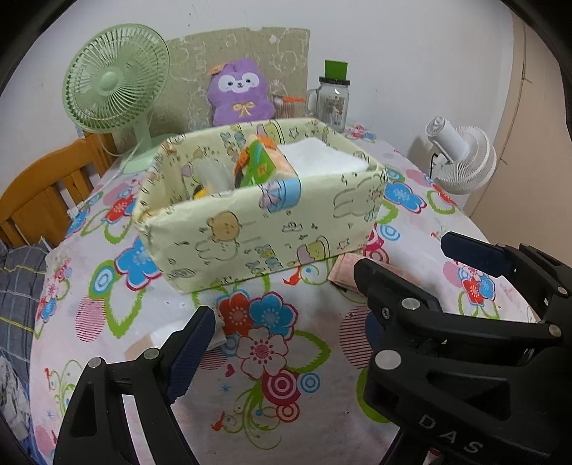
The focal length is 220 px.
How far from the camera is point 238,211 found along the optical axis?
0.133 meters

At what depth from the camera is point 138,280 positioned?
0.198m

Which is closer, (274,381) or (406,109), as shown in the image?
(274,381)

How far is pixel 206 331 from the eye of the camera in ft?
0.322

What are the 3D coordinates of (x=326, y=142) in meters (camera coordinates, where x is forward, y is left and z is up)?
(0.227, -0.044, 0.123)

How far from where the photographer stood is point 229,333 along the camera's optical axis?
0.557 feet

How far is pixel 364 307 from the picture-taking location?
18.5 centimetres

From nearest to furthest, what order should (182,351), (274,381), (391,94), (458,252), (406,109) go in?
1. (182,351)
2. (458,252)
3. (274,381)
4. (391,94)
5. (406,109)

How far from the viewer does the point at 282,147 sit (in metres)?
0.212

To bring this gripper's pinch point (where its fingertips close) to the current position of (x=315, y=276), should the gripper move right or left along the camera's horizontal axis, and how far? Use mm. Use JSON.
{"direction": "right", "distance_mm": 27}

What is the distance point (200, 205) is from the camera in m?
0.122

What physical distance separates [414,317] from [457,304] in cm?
19.2

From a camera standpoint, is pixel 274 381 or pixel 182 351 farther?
pixel 274 381

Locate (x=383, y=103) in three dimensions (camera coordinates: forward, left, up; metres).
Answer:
(0.552, -0.309, 0.477)

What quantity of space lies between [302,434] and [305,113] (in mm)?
622

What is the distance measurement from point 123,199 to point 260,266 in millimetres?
306

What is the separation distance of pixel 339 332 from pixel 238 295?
0.095 meters

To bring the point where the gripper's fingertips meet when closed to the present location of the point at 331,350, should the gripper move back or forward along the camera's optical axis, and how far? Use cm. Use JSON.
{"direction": "forward", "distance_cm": 3.2}

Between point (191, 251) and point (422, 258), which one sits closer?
point (191, 251)

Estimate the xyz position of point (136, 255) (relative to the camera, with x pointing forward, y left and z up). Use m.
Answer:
(0.220, 0.183, -0.007)

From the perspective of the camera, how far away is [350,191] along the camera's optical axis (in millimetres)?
155

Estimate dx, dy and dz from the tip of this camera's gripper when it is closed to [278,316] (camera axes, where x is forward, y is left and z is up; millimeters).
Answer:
(51, 8, -21)

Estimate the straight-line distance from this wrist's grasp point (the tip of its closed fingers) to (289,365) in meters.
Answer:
0.059

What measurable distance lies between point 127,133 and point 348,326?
68.5 centimetres

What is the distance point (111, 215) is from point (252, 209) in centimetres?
30.0

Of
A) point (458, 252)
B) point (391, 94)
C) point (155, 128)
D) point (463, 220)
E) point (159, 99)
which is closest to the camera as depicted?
point (458, 252)

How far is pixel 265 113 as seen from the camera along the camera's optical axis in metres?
0.412
